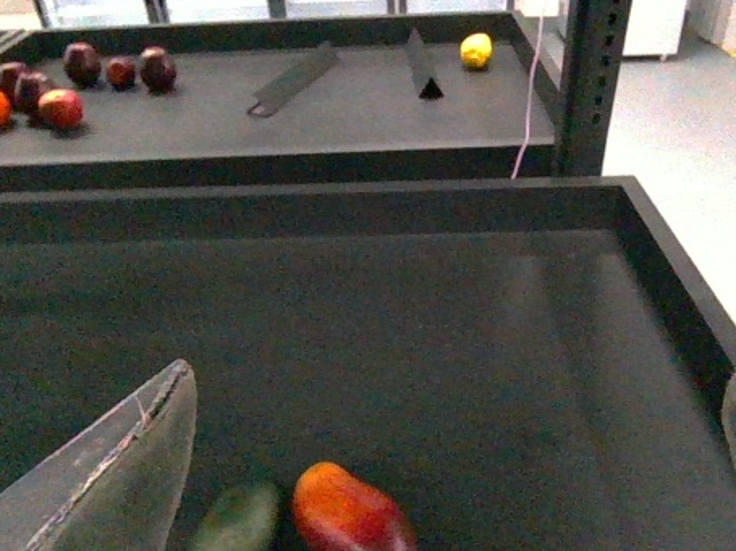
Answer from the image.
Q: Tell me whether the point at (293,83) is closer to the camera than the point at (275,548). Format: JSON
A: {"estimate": false}
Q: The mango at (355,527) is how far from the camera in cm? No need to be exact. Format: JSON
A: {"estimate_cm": 47}
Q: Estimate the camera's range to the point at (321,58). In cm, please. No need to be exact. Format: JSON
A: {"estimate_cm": 142}
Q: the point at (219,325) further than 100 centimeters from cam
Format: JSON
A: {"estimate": false}
